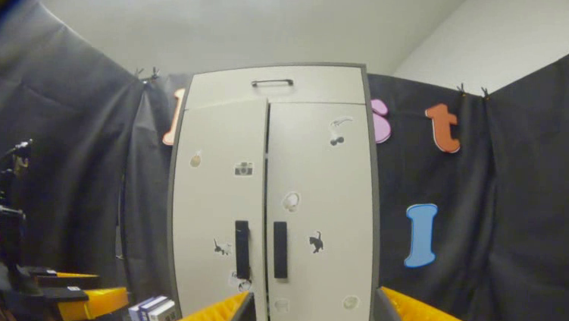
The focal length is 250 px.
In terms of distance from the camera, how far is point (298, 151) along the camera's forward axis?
0.595 m

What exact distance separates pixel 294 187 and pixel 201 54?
7.929ft

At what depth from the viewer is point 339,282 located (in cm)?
49.2

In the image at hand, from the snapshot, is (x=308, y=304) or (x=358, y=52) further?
(x=358, y=52)

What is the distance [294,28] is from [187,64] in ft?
4.099

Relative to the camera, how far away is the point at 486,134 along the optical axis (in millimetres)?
958

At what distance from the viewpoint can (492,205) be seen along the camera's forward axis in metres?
0.850

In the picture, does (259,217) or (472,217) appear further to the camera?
(472,217)

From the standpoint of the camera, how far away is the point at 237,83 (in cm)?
67.8

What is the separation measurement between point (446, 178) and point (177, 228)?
1067 mm

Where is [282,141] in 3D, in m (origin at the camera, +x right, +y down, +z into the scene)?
(-0.006, -0.054, 0.606)

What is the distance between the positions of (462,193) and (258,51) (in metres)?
2.365

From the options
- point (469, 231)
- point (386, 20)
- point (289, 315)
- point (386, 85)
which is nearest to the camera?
point (289, 315)

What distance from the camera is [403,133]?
38.26 inches

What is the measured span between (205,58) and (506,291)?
324.6cm

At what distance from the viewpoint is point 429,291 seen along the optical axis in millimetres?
785

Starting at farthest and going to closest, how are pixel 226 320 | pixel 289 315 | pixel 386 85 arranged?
pixel 386 85 > pixel 289 315 > pixel 226 320

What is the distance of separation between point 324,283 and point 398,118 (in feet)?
2.787

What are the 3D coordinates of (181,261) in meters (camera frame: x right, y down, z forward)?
(-0.264, 0.270, 0.515)

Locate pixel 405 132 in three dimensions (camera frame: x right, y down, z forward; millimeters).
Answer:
(527, -155, 973)

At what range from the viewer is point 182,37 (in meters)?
1.990

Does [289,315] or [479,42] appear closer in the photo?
[289,315]

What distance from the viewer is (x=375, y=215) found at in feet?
1.764
